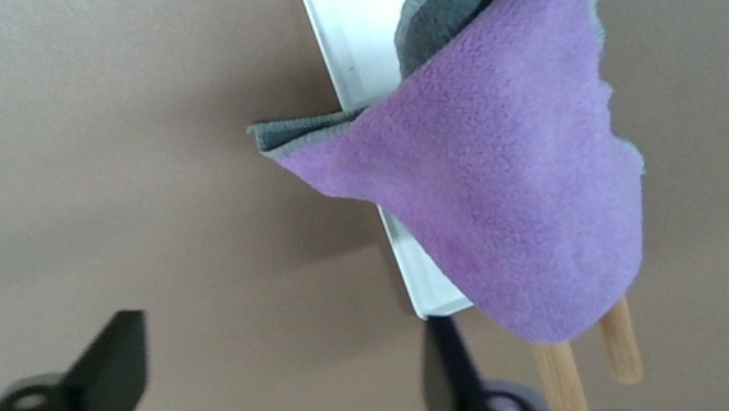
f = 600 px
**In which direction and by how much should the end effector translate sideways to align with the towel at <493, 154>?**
6.5 cm right, more or less.

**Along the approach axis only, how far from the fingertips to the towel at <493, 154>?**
Estimated 3.0 cm.

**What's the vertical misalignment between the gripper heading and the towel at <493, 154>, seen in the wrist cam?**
Go 5.3 cm up.

